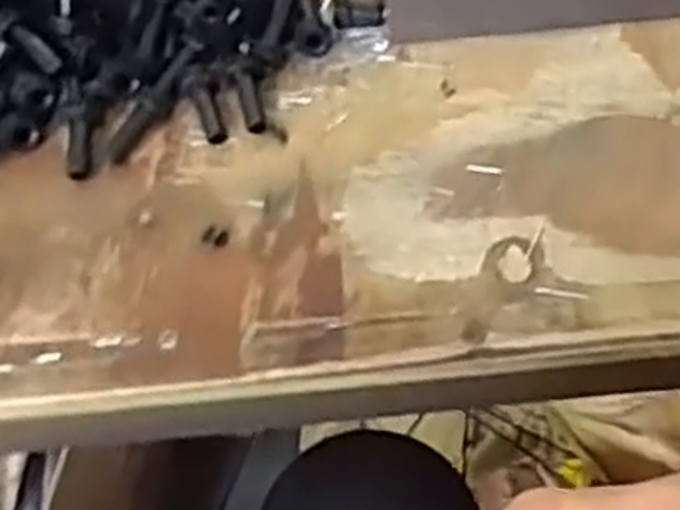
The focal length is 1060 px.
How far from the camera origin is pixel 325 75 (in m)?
0.513

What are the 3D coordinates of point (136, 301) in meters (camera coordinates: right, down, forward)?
(-0.083, 0.019, 0.478)

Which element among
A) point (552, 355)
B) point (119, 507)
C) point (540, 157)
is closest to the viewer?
point (552, 355)

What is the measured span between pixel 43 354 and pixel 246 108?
0.139 meters

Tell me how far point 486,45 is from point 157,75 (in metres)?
0.155

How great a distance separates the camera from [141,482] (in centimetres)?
116.8

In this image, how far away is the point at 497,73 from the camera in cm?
49.4

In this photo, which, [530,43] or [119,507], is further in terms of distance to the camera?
[119,507]

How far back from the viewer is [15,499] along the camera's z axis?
1.026 m

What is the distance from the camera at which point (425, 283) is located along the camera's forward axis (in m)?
0.448

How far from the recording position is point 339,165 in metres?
0.488

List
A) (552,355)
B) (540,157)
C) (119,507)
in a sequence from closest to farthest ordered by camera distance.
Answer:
(552,355), (540,157), (119,507)

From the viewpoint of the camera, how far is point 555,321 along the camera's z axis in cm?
42.3

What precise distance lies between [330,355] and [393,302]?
0.109 feet

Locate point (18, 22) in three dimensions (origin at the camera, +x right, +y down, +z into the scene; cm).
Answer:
(-14.4, -10.8, 52.8)

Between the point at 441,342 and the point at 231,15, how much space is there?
0.197 m

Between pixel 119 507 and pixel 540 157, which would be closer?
pixel 540 157

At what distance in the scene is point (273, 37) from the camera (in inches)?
20.50

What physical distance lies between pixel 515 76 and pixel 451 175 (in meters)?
0.061

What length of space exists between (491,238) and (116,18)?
211 millimetres

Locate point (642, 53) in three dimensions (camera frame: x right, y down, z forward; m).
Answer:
(0.143, -0.095, 0.482)

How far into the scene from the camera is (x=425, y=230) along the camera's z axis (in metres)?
0.462

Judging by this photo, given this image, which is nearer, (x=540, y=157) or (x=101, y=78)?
(x=540, y=157)
